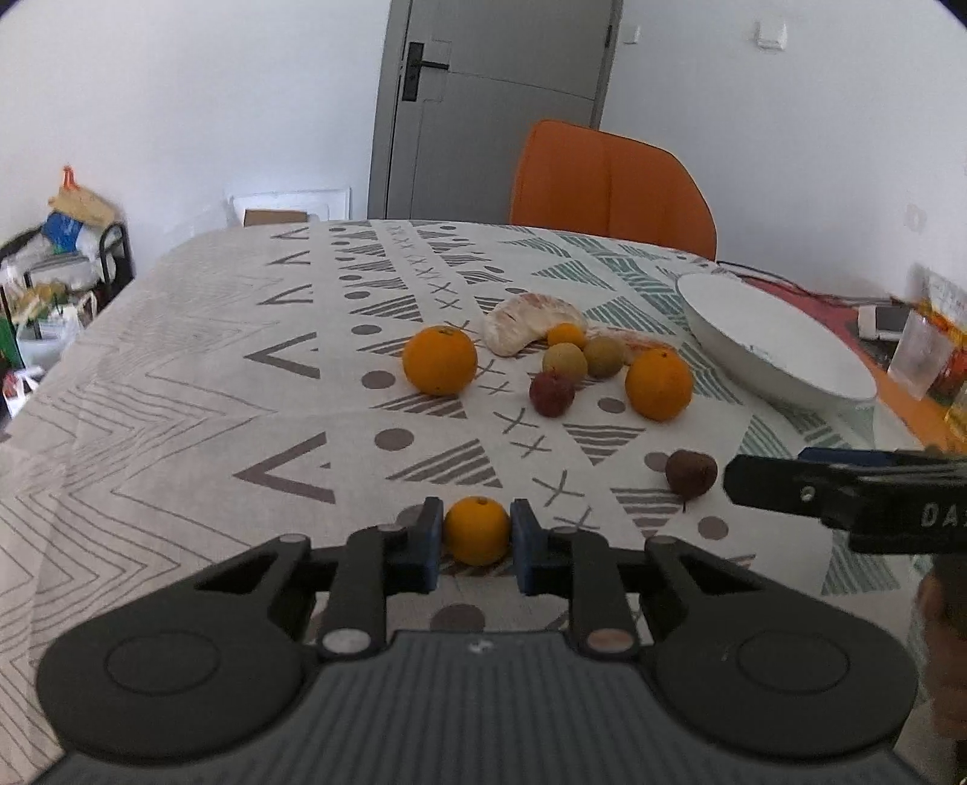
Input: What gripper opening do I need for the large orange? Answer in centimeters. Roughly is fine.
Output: 4
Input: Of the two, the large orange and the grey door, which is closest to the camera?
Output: large orange
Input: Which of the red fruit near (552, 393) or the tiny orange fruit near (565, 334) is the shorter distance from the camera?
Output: red fruit
